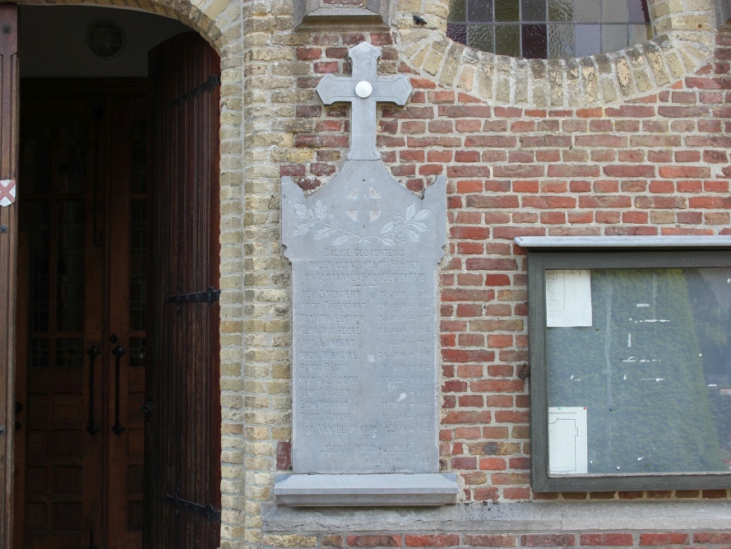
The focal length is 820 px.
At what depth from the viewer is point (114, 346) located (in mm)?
5865

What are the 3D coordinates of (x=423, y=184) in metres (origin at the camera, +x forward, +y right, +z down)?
(4.11, 0.29, -0.45)

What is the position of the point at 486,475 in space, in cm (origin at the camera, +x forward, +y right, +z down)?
(405, 59, 99)

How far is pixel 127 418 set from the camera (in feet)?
19.2

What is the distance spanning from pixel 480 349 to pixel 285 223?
1.14m

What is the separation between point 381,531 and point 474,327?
3.56 ft

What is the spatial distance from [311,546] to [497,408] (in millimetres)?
1118

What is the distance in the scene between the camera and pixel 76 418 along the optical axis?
5840 millimetres

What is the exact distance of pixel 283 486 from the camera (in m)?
3.86

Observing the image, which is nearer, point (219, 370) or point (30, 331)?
point (219, 370)

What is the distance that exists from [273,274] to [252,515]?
119cm

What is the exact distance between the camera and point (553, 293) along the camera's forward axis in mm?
4068

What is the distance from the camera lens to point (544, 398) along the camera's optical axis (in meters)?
3.99

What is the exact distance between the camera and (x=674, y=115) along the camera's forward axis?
419cm

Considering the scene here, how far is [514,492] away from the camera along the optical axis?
4.04 m

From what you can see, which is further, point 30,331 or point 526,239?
point 30,331

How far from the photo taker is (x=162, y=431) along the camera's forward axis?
4.76 metres

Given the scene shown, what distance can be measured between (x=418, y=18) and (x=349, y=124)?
64cm

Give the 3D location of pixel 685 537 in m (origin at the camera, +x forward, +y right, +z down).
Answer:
(4.01, 1.55, 1.27)

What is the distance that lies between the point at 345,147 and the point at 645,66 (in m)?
1.58
